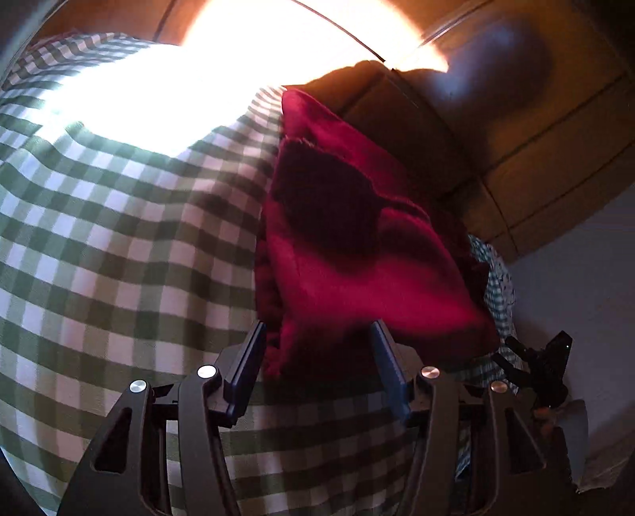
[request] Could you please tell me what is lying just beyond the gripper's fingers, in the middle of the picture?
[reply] It is a piece of soft, folded fabric.
[request] The folded crimson fleece garment at 356,258 is how far from the camera? Roughly is fine.
[reply] 7 inches
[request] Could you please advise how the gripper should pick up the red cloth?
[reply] Pinch a raised fold gently between the fingers and lift slowly so that it doesn't snag or pull the cover beneath.
[request] Tell me how far it is between the folded crimson fleece garment at 356,258 and the green-checked bed at 119,238. Roughly is fine.
[reply] 6 inches
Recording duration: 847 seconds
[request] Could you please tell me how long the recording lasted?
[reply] 847 seconds
[request] Roughly how far is the point at 339,372 from the point at 380,462 in the actual scene? Roughly is fine.
[reply] 4 inches
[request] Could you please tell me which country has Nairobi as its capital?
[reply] Kenya
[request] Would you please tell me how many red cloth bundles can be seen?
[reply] There is one red cloth bundle.
